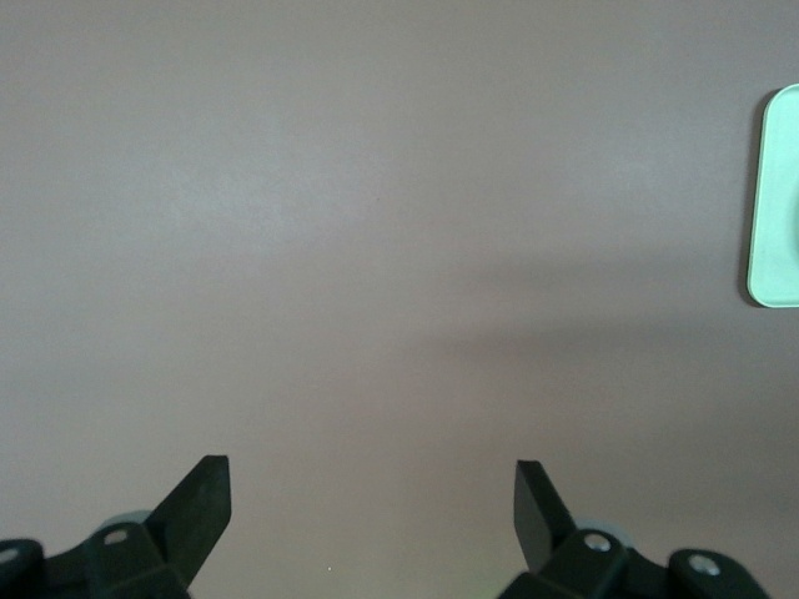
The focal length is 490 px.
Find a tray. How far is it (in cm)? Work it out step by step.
Location: (775, 224)
Edge pixels: (773, 97), (773, 306)
Apparent size = 306 − 97 = 209 px
Actual size ≈ 25.3 cm
Depth = focal length × actual size / apparent size = 490 × 25.3 / 209 = 59.3 cm
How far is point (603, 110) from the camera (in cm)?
57.9
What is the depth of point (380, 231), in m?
0.603
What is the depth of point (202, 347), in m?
0.627
